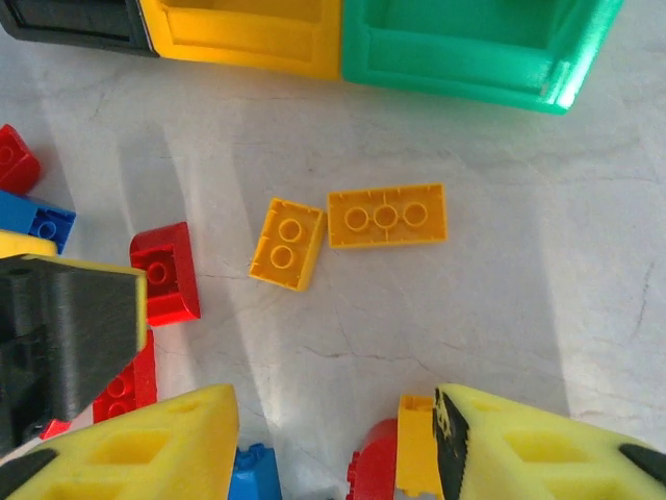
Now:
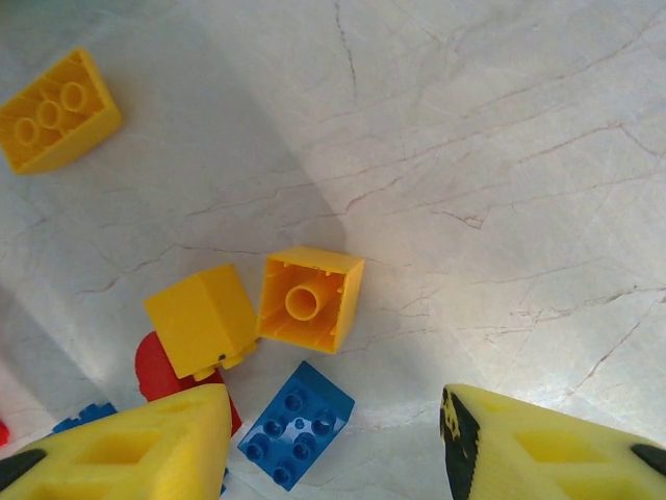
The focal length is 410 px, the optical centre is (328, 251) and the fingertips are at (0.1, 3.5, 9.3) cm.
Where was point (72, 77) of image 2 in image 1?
[422, 200]
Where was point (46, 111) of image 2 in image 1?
[382, 212]
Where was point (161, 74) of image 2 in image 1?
[478, 226]
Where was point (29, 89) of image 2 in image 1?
[379, 190]
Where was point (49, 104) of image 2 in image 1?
[389, 208]
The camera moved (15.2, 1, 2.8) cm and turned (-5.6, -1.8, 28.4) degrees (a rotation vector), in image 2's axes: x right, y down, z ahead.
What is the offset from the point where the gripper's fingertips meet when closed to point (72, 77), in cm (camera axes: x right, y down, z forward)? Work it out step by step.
Same point in image 1: (422, 200)
Lens distortion: small
Without the rotation = (422, 200) rotated by (5.6, 1.8, -28.4) degrees = (391, 117)
Disparity in x = 391 − 72 = 319 px
Pixels from centre = 391 − 328 = 63 px
Depth = (focal length × move right − pixels from centre × move ahead) / disparity = (410 × 15.2 − 63 × 2.8) / 319 = (6232 − 176.4) / 319 = 6055.6 / 319 = 19.0 cm
Right of the camera ≈ -12.0 cm
Down from the camera ≈ -8.2 cm
Offset = (right, down, depth) − fingertips = (-12.0, -8.2, 19.0) − (0.1, 3.5, 9.3) = (-12.1, -11.7, 9.7) cm
Would the fingertips close on that exact spot? no
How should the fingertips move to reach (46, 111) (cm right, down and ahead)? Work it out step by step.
Same point in image 1: (382, 212)
Lens distortion: small
Without the rotation = (382, 212) rotated by (5.6, 1.8, -28.4) degrees = (360, 148)
Disparity in x = 360 − 46 = 314 px
Pixels from centre = 360 − 328 = 32 px
Depth = (focal length × move right − pixels from centre × move ahead) / disparity = (410 × 15.2 − 32 × 2.8) / 314 = (6232 − 89.6) / 314 = 6142.4 / 314 = 19.6 cm
Right of the camera = (x − centre x) × depth / focal length = (46 − 328) × 19.6 / 410 = -13.5 cm
Down from the camera = (y − centre y) × depth / focal length = (111 − 251) × 19.6 / 410 = -6.7 cm
Offset = (right, down, depth) − fingertips = (-13.5, -6.7, 19.6) − (0.1, 3.5, 9.3) = (-13.6, -10.2, 10.3) cm
Would the fingertips close on that exact spot? no
